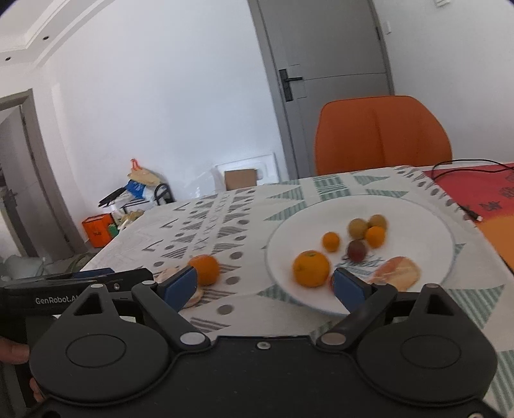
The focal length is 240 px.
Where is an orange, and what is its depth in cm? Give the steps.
Location: (311, 266)
Edge pixels: (294, 260), (327, 277)
Apparent size = √((327 − 294)² + (277 − 260)²) = 37 px
Real size ≈ 3.6 cm
Depth = focal length × real size ÷ apparent size = 240 × 3.6 ÷ 37 = 23.4 cm
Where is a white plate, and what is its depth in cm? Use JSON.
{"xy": [418, 235], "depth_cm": 23.5}
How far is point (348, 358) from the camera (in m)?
0.05
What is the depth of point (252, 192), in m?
0.52
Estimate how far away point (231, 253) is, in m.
0.33
